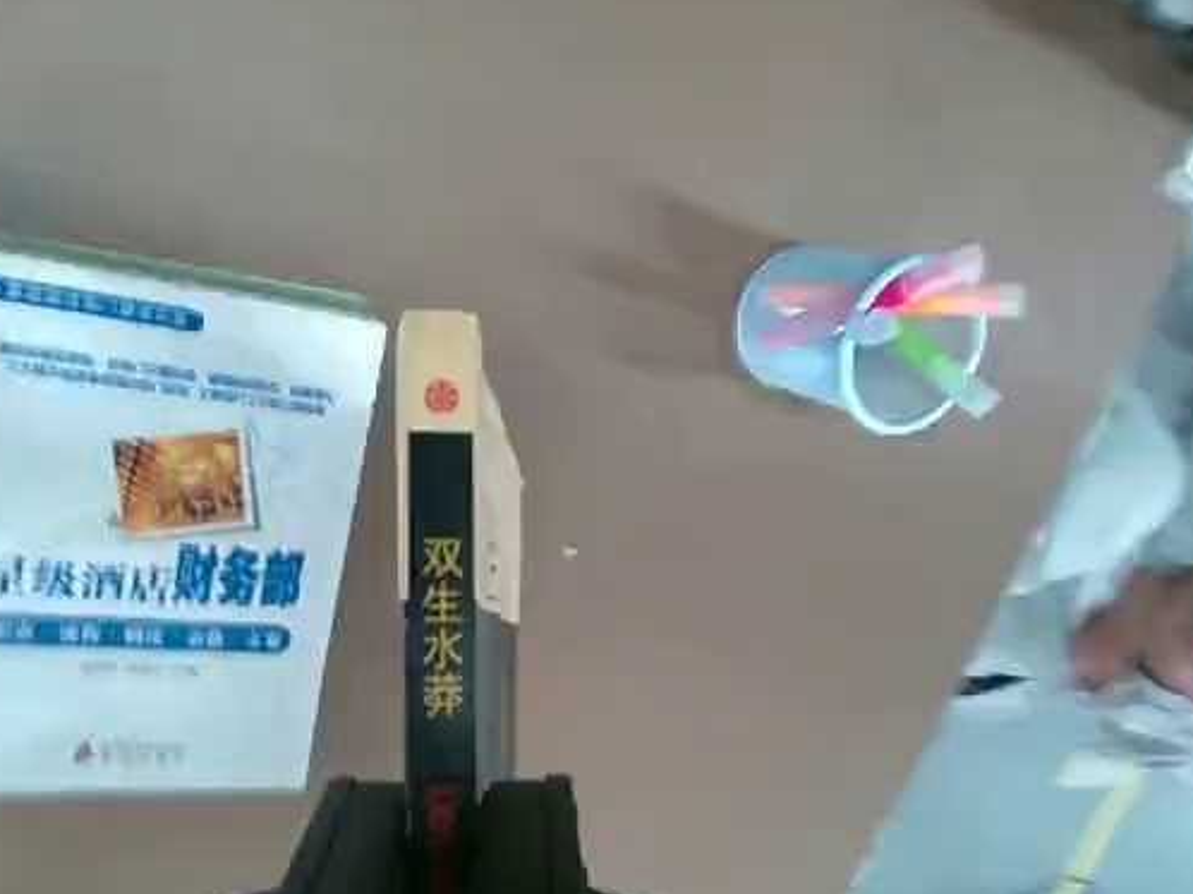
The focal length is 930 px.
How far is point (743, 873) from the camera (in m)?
0.714
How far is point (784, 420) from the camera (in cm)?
56.8
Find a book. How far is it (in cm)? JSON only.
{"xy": [152, 425], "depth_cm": 38.5}
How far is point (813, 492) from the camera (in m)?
0.598
